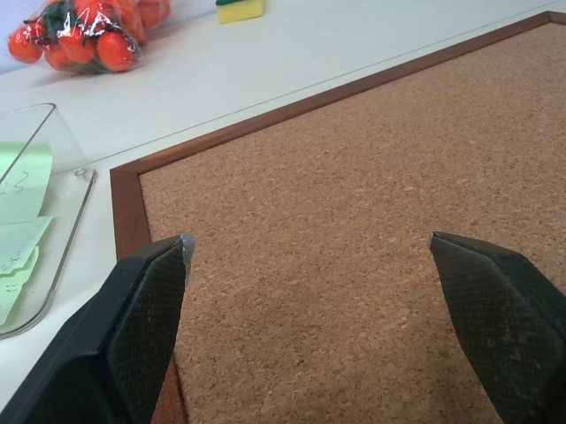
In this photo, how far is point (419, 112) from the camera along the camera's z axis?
0.726 feet

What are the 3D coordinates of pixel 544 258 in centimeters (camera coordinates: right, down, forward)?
(9.8, 1.6, 12.9)

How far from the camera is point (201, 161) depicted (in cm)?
22.6

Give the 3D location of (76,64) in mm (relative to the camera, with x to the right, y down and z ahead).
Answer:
(-267, -196, 441)

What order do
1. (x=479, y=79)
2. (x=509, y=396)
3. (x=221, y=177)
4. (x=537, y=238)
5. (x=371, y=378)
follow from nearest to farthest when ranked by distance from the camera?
(x=509, y=396), (x=371, y=378), (x=537, y=238), (x=221, y=177), (x=479, y=79)

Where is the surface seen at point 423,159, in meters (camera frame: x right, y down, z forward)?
(0.075, -0.030, 0.185)

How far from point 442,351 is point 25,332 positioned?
0.18m

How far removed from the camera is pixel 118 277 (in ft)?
0.24

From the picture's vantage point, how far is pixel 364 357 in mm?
115

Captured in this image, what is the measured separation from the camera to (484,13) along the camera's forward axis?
37.2cm

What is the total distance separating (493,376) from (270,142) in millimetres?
182

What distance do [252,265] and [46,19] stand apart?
1.519ft

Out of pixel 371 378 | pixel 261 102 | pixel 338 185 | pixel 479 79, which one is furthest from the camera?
pixel 261 102

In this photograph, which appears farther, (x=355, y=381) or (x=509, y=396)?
(x=355, y=381)

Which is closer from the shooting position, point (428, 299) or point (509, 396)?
point (509, 396)

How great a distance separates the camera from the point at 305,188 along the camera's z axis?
0.18 m

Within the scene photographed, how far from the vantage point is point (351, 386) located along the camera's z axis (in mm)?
109

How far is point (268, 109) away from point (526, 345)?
262mm

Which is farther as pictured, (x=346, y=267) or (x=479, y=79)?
(x=479, y=79)

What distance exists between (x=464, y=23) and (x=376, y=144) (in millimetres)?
261

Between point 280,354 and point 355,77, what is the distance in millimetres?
262

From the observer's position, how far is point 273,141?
8.93 inches

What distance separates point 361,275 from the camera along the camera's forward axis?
0.14 m
